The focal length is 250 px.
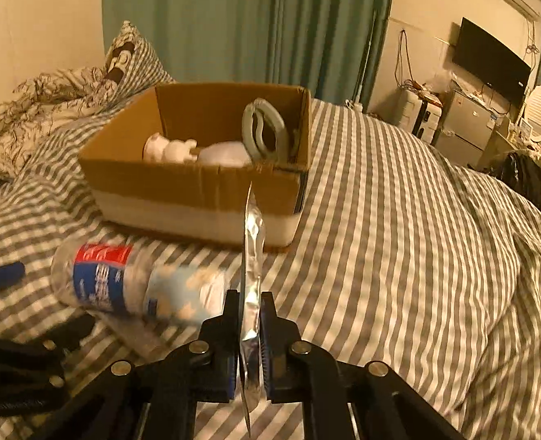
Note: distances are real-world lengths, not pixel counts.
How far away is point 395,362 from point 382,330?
0.110 feet

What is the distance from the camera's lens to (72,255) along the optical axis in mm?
162

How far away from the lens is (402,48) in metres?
1.408

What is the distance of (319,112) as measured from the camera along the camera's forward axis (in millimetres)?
485

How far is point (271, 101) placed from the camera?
0.309 meters

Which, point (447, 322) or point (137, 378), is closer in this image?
point (137, 378)

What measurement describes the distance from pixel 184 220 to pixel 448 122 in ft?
5.932

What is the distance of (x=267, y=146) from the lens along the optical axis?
11.52 inches

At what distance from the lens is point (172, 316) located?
0.185 m

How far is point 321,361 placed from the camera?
0.065 metres

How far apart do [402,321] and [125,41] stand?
73.8 cm

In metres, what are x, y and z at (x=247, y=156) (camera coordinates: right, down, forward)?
(-0.025, -0.072, 0.279)

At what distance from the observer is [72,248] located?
166mm

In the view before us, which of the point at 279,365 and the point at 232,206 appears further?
the point at 232,206

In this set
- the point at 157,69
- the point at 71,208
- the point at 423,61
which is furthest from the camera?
the point at 423,61

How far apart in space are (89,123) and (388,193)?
0.513 meters

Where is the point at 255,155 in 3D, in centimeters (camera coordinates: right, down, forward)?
(-1.6, -7.5, 28.4)

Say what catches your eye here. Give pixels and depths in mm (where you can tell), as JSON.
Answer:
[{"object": "dark bag", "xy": [526, 175]}, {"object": "bottle", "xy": [106, 282], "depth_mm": 160}]
